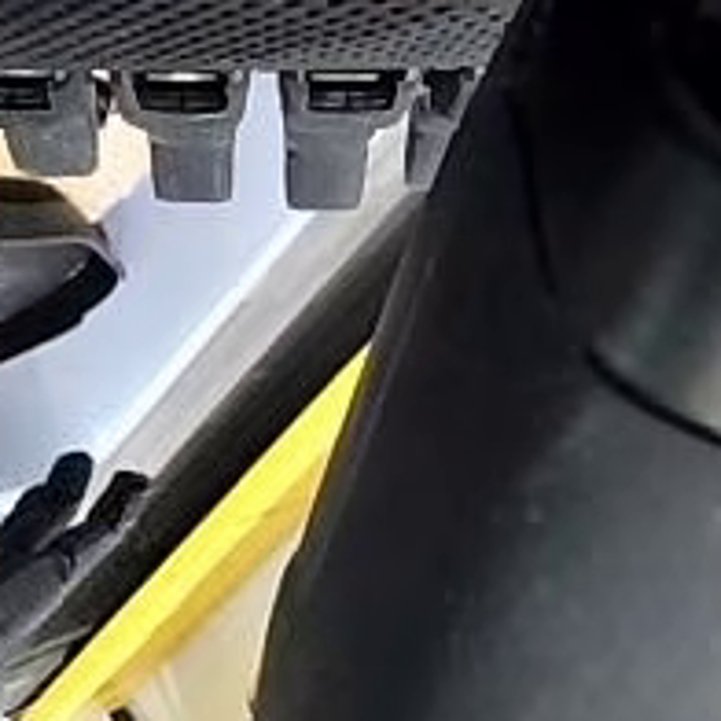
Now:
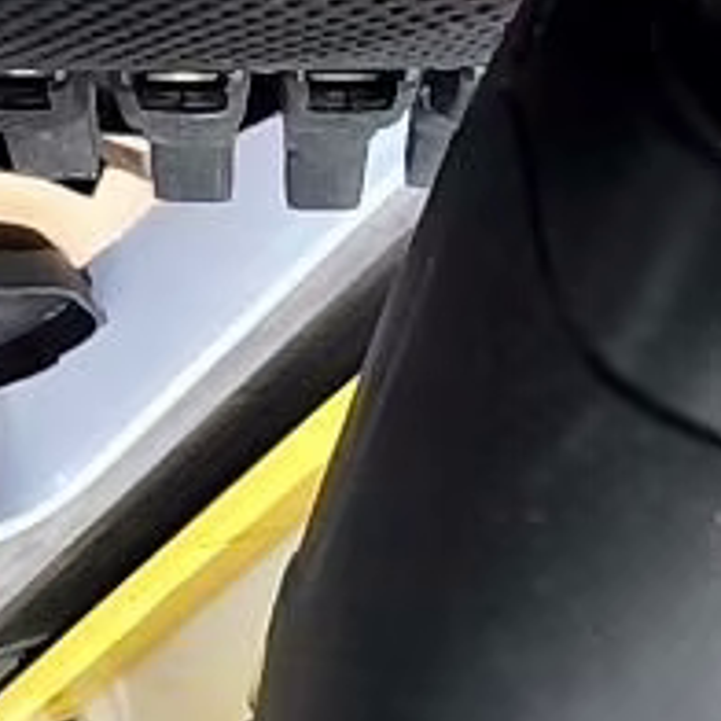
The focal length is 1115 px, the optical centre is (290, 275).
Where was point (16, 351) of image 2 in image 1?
[40, 313]
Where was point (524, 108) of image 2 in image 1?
on the gripper
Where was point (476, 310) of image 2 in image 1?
on the gripper
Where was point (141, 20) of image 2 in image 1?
on the gripper
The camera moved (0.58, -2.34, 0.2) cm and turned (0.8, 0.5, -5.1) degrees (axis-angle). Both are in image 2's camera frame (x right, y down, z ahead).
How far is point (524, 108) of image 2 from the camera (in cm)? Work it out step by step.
Match in image 1: it moves with the camera, so can't triangulate
Estimated depth ≈ 6.6 cm
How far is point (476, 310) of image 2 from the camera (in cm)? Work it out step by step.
Match in image 1: it moves with the camera, so can't triangulate
Estimated depth ≈ 6.9 cm
